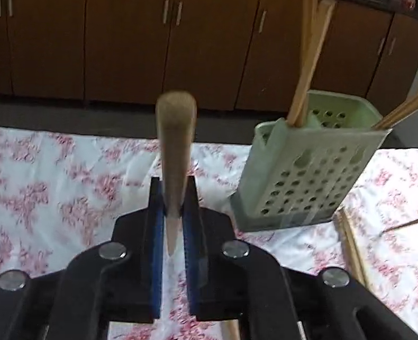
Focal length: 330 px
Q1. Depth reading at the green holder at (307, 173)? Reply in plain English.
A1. Estimated at 0.307 m.

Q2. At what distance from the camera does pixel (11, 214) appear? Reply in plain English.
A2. It's about 0.293 m away.

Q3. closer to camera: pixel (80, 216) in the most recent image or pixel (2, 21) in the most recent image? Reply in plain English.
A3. Pixel (80, 216) in the most recent image, by the look of it.

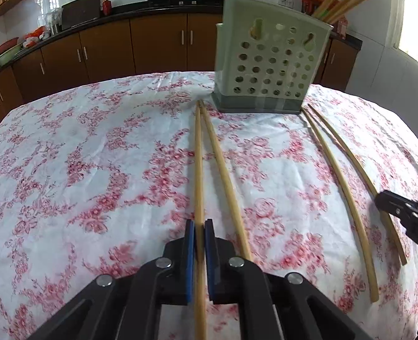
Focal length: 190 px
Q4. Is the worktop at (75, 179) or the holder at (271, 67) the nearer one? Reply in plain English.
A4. The worktop is nearer the lens.

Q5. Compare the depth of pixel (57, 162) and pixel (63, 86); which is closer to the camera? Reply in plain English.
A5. That's pixel (57, 162).

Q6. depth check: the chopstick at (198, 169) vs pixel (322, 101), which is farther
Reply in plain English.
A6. Pixel (322, 101), I'd say.

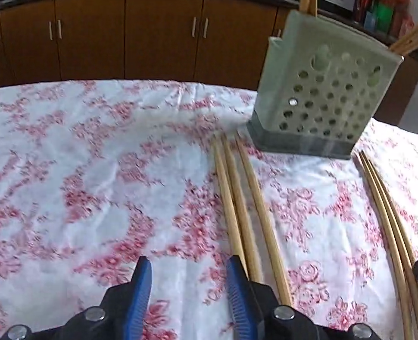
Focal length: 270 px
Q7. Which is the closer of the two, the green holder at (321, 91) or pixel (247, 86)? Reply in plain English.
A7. The green holder at (321, 91) is in front.

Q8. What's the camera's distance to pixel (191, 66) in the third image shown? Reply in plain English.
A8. About 1.342 m.

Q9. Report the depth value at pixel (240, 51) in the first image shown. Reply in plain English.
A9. The depth is 1.431 m.

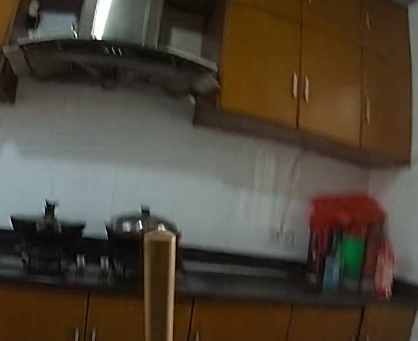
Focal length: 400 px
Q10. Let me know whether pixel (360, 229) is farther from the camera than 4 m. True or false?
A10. false

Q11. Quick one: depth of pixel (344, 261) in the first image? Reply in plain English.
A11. Somewhere near 0.343 m.

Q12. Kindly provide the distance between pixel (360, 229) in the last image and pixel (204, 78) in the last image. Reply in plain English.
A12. Around 1.098 m.

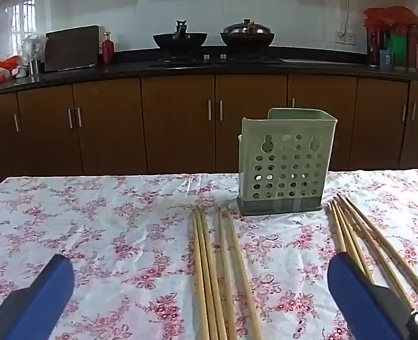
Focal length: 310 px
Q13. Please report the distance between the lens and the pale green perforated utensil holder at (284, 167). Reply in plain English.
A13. About 0.417 m from the camera.

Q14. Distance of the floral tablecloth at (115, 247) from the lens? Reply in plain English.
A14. Around 0.367 m.

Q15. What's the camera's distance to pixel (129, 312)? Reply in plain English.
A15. Estimated at 0.268 m.

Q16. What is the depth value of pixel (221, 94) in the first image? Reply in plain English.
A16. About 1.584 m from the camera.

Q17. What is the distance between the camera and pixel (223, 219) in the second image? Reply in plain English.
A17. The depth is 0.135 m.

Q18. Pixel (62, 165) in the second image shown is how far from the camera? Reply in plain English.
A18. That's 0.156 m.

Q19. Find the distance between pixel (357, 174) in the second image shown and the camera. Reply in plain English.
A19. Looks like 0.178 m.

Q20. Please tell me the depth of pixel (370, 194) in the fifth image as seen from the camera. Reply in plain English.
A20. Pixel (370, 194) in the fifth image sits about 0.487 m away.

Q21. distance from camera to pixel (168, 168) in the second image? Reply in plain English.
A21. Approximately 0.163 m.

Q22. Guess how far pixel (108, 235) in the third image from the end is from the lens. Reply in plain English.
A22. Estimated at 0.164 m.

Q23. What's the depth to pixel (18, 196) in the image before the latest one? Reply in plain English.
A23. Maybe 1.734 m.

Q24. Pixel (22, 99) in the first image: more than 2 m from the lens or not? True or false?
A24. false

